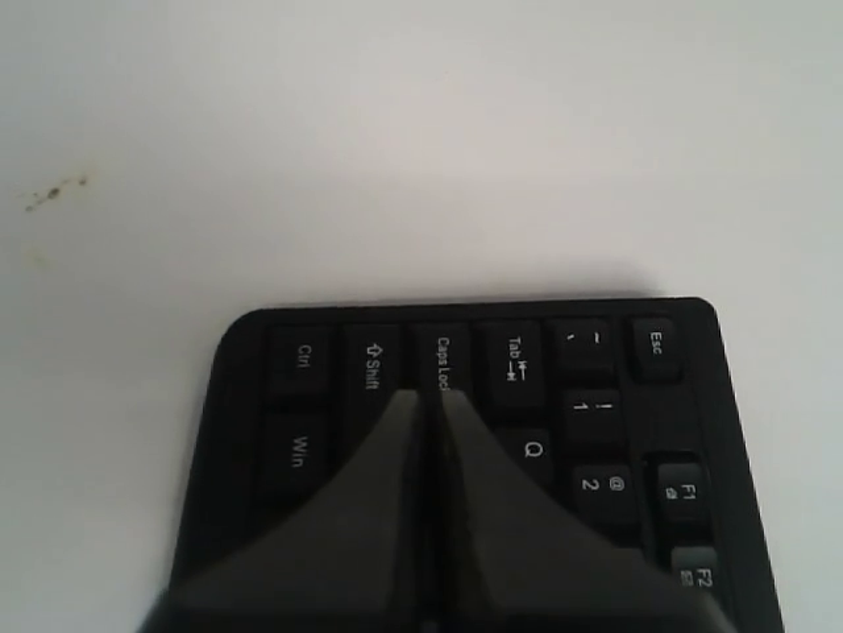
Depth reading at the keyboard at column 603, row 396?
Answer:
16.6 cm
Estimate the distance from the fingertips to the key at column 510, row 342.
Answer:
6.1 cm
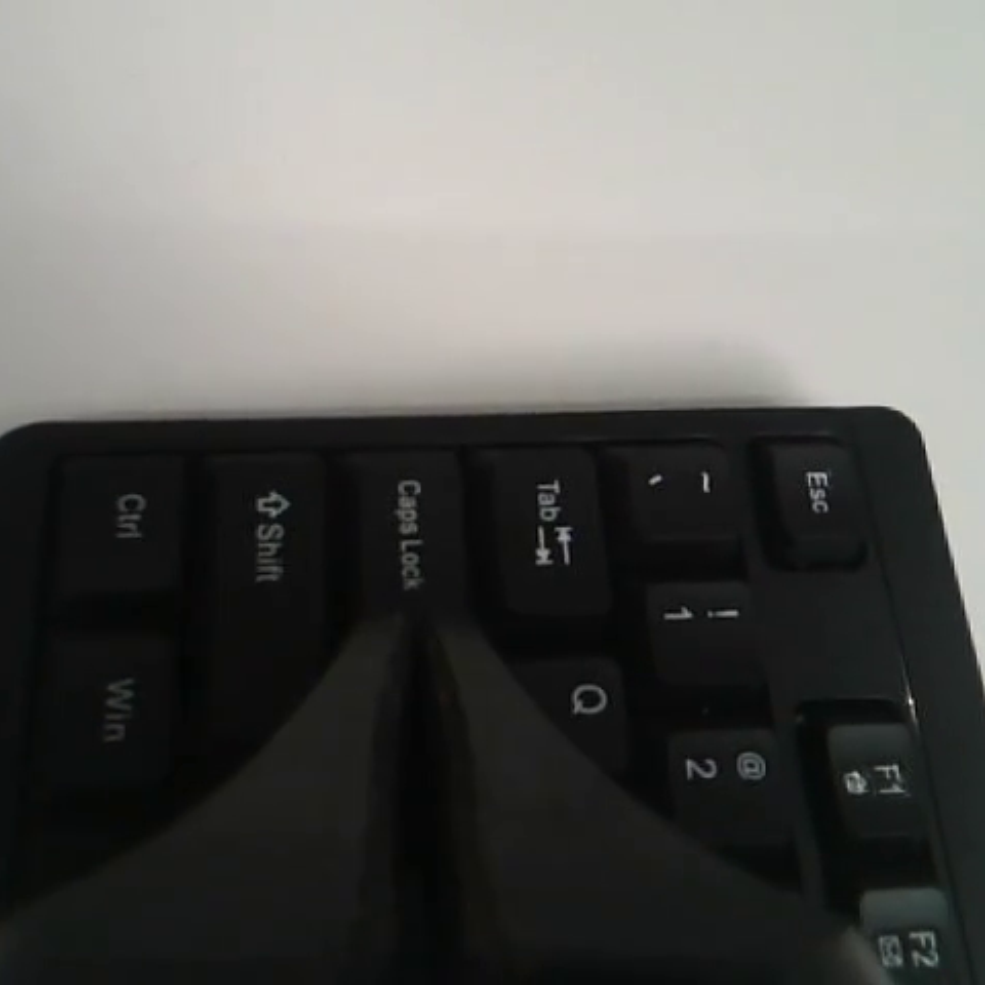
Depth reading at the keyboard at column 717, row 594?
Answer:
13.4 cm
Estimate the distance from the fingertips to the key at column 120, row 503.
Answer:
5.0 cm
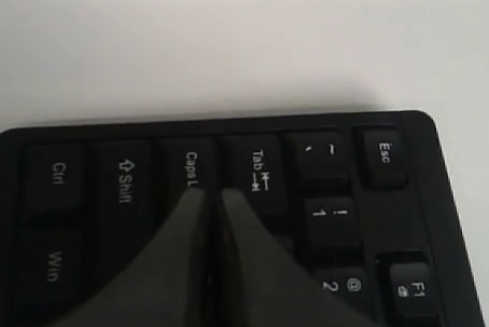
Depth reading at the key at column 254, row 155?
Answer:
15.2 cm
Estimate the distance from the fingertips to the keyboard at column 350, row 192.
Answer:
5.1 cm
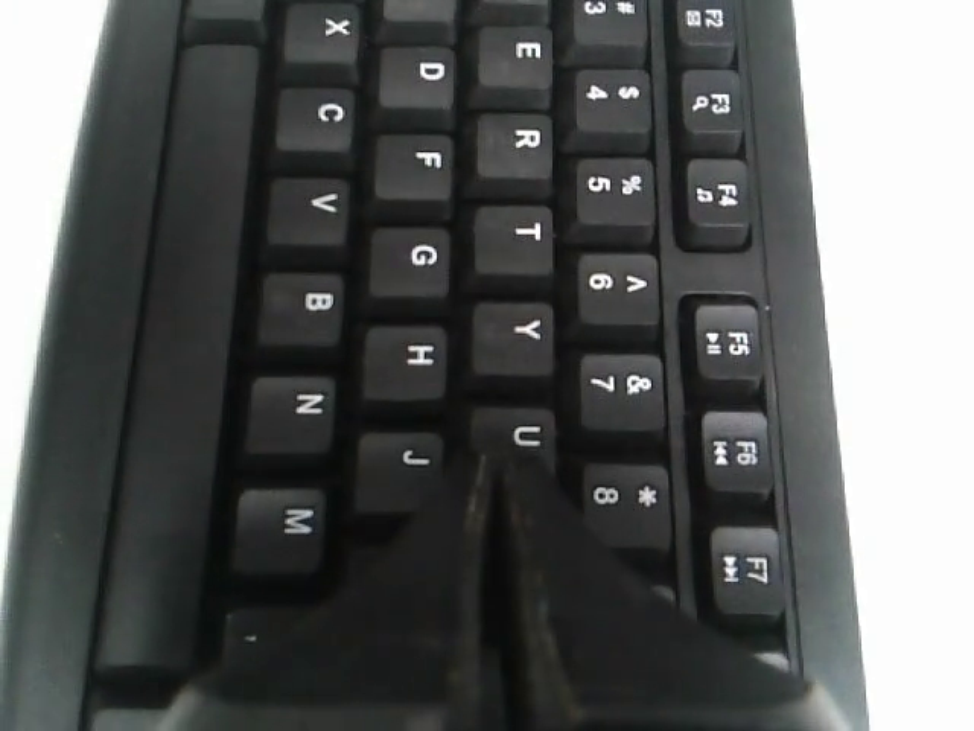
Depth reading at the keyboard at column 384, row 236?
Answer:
13.6 cm
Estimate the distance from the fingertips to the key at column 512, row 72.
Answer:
8.7 cm
